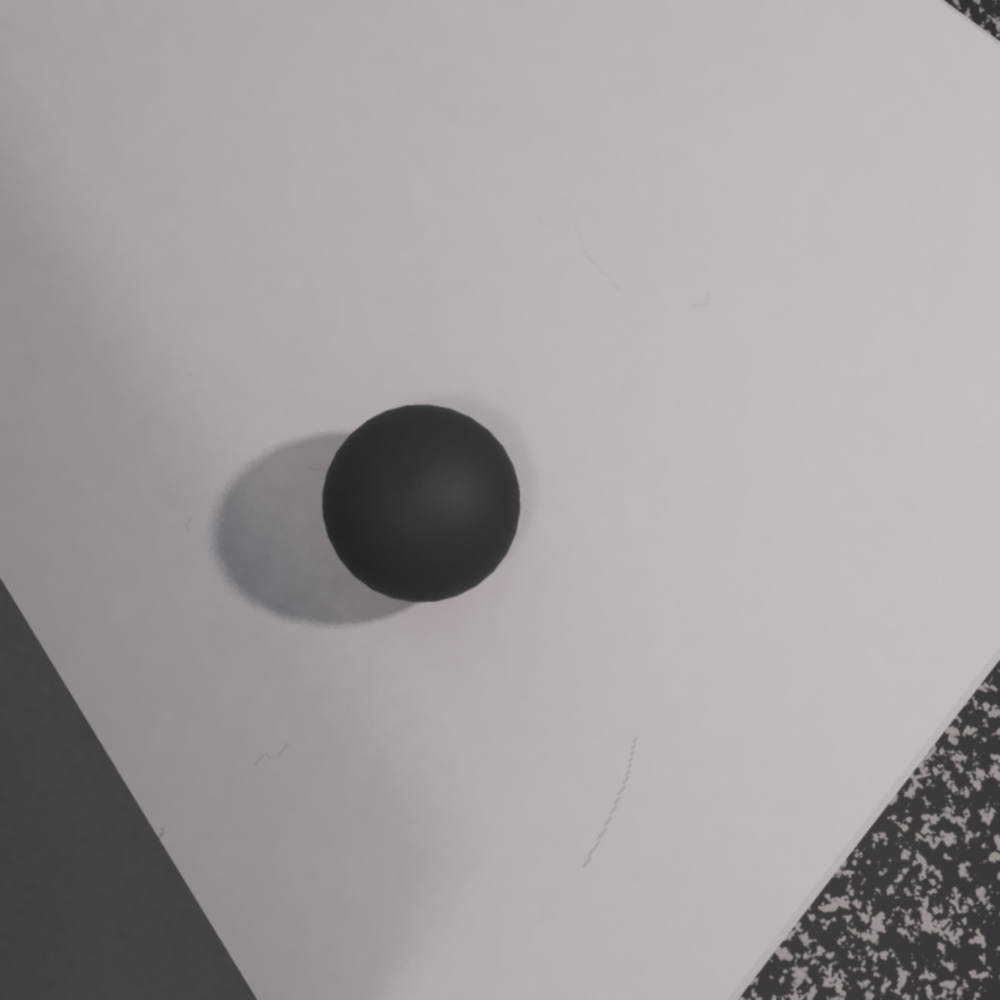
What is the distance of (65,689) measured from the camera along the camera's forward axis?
342mm

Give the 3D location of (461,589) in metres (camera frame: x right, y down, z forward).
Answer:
(-0.008, 0.018, 0.326)

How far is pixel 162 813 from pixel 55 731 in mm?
40

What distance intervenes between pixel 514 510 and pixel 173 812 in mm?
95

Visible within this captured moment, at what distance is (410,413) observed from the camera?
324 millimetres

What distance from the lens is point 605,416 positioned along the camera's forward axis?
1.171 feet

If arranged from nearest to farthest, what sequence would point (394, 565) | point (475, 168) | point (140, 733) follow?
point (394, 565) → point (140, 733) → point (475, 168)

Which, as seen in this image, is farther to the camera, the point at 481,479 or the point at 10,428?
the point at 10,428

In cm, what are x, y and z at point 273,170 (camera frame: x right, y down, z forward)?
(-5.0, -7.3, 36.8)

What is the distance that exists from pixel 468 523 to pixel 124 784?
9.2cm

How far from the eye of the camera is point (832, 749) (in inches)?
13.51

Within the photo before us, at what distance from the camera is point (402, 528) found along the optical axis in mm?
314

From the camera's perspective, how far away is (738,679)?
346 millimetres

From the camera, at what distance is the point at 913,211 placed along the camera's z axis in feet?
1.200

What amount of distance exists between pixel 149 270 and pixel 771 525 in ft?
0.479

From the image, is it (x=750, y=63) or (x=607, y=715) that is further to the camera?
(x=750, y=63)

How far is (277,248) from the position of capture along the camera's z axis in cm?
36.4
